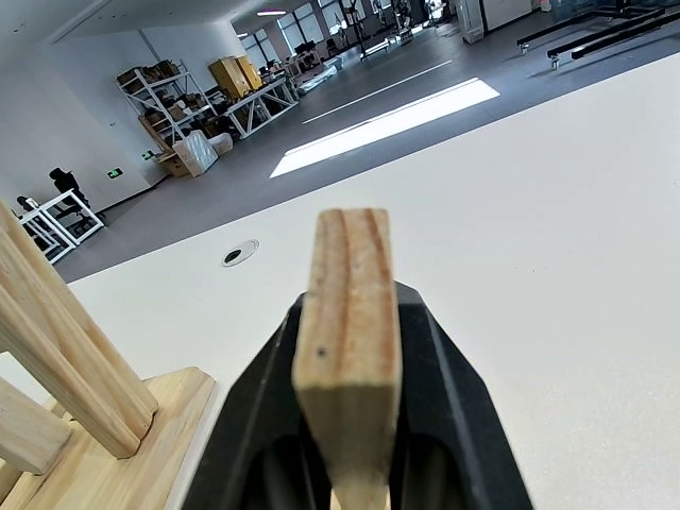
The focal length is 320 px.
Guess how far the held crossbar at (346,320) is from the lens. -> 63 mm
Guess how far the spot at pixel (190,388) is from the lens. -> 253 mm
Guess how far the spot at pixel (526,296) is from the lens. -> 223 mm
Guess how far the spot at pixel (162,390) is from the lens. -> 258 mm
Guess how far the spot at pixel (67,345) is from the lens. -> 184 mm
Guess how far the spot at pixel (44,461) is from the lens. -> 241 mm
